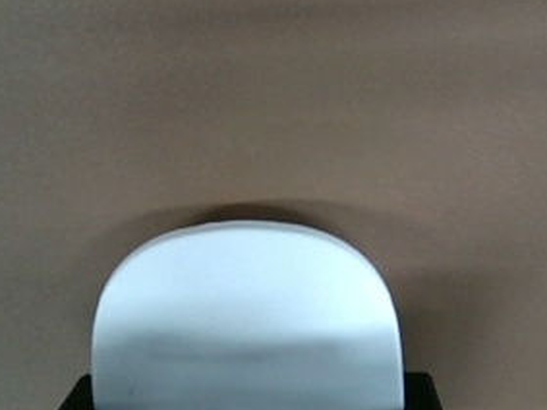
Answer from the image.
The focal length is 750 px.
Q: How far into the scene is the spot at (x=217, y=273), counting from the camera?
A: 0.137 m
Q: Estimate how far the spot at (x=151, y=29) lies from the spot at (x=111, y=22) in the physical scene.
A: 0.007 m
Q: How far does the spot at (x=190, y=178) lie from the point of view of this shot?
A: 0.140 m
